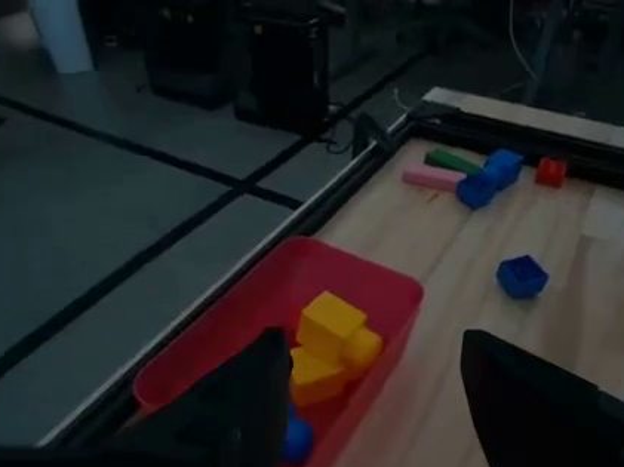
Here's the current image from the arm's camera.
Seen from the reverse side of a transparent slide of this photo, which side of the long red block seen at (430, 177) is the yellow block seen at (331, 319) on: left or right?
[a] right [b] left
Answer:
[a] right
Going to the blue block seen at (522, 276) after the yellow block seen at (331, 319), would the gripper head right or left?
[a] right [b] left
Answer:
[a] right
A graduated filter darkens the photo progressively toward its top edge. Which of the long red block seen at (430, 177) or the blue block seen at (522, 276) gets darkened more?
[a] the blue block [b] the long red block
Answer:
[b] the long red block
